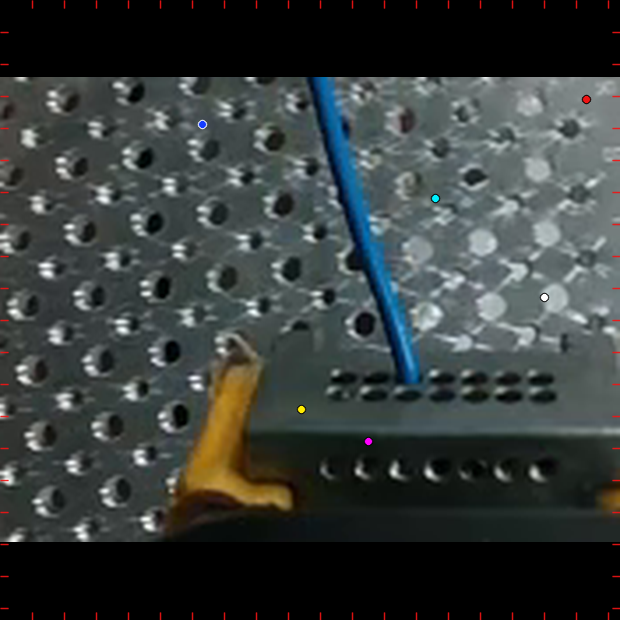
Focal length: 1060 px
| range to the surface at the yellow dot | 12 centimeters. |
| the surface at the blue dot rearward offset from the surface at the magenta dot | 23 centimeters. |
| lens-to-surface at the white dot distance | 33 centimeters. |
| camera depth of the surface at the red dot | 33 centimeters. |
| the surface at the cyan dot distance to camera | 33 centimeters. |
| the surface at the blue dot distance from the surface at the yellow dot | 24 centimeters. |
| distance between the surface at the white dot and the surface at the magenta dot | 22 centimeters. |
